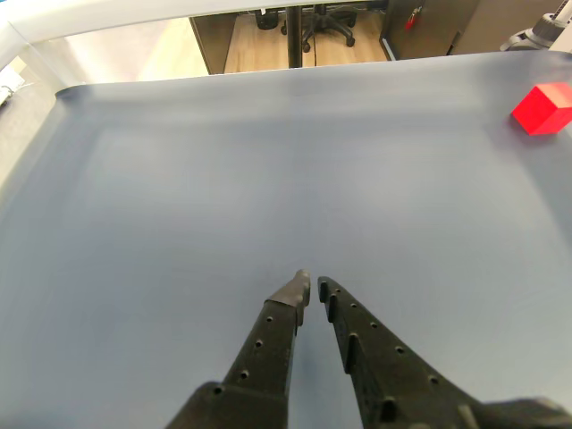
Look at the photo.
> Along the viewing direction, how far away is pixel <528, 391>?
Approximately 134 mm
